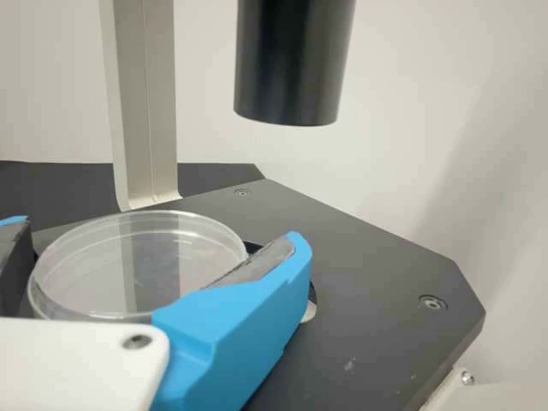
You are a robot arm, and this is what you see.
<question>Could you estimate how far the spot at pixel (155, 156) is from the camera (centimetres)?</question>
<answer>Around 25.7 centimetres</answer>
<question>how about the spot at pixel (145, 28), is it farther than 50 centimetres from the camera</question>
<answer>No</answer>
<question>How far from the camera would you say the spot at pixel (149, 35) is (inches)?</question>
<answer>Around 8.8 inches</answer>
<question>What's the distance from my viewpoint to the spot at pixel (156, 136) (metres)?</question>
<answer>Around 0.252 metres</answer>
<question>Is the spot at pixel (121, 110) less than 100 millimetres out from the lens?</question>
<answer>No</answer>
